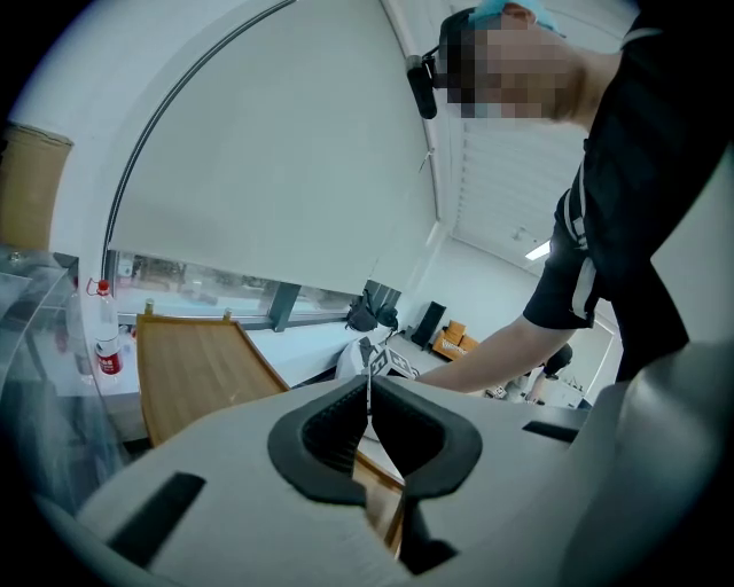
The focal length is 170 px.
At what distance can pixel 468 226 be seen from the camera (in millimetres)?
3451

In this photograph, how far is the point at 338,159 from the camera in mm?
821

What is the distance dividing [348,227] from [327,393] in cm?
118.8

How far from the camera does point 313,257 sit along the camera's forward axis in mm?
1011

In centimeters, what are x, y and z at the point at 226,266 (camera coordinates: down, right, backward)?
(-9.2, -56.4, -59.4)

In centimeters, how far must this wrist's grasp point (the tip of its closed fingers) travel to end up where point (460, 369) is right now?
27.3

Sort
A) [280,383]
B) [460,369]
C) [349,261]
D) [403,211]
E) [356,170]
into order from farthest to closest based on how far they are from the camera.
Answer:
[403,211] → [349,261] → [356,170] → [280,383] → [460,369]

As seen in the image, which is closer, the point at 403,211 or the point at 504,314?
the point at 403,211

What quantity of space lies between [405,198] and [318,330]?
5.182 feet

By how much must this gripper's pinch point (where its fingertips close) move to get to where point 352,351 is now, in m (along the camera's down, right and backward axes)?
(0.402, -0.101, -1.113)

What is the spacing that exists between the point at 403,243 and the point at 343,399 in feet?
7.64

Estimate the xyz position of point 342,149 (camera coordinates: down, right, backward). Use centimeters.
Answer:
(-76.8, -12.6, -79.9)

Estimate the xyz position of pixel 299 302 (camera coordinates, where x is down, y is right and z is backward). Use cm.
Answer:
(11.5, -57.8, -147.8)

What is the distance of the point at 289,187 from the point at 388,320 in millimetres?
2214

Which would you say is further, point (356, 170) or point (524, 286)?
point (524, 286)

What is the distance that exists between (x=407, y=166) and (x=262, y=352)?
1.91 m

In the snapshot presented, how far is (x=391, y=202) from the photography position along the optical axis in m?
1.51

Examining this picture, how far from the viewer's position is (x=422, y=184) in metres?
1.95

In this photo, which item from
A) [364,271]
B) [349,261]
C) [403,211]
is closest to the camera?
[349,261]

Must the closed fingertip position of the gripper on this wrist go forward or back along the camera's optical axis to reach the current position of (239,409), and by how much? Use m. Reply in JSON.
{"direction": "back", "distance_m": 0.055}

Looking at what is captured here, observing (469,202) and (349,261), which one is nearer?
(349,261)

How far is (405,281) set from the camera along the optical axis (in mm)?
3196

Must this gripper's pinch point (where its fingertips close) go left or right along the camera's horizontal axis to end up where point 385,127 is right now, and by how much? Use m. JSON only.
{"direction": "right", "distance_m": 0.138}

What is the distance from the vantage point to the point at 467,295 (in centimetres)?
363.3

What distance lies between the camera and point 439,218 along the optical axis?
3.32 meters

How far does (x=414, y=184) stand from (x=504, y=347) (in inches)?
79.01

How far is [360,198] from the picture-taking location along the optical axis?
1.13 m
